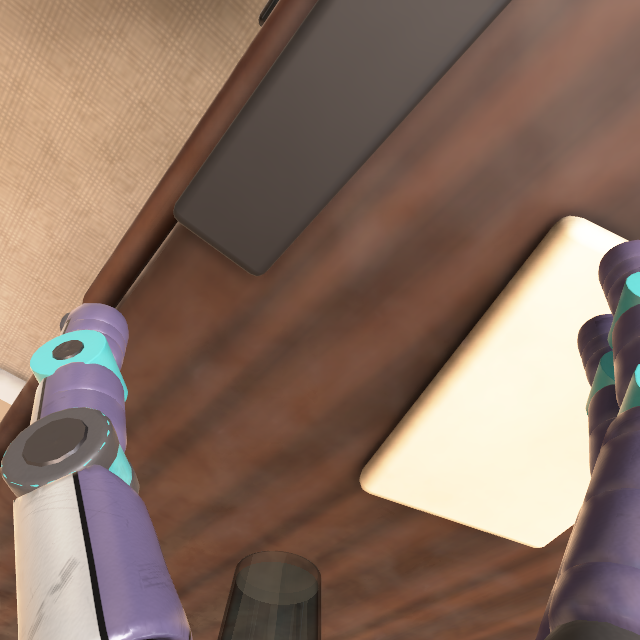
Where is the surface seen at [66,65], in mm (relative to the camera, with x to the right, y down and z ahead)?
(-475, -477, 897)

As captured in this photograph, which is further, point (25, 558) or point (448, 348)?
point (448, 348)

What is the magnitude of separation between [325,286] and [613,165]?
132mm

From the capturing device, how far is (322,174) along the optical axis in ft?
0.629

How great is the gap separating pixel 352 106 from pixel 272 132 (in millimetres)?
32

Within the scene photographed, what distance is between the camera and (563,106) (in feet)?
0.604

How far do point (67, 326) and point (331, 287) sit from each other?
0.140 m

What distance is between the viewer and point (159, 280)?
241mm

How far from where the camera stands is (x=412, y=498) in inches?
11.67

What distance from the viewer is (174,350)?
10.35 inches

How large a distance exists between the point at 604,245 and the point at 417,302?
0.083 metres

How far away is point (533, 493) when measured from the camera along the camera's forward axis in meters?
0.287

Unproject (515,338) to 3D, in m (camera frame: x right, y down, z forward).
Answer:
(0.092, 0.009, 0.224)

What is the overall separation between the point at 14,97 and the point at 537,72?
107.1 centimetres

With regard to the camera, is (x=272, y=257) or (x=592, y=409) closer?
(x=592, y=409)

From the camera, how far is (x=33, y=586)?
60mm

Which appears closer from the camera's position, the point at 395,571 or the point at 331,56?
the point at 331,56

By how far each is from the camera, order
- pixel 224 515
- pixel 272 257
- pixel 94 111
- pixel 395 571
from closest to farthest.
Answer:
pixel 272 257
pixel 224 515
pixel 395 571
pixel 94 111

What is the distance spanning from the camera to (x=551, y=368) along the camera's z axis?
9.19 inches

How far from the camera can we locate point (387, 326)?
0.808ft

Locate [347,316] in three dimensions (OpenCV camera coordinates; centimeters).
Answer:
(1.4, -0.2, 24.4)

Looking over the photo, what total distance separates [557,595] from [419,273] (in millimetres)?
186

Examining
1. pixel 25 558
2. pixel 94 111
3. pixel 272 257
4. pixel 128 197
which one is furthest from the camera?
pixel 128 197
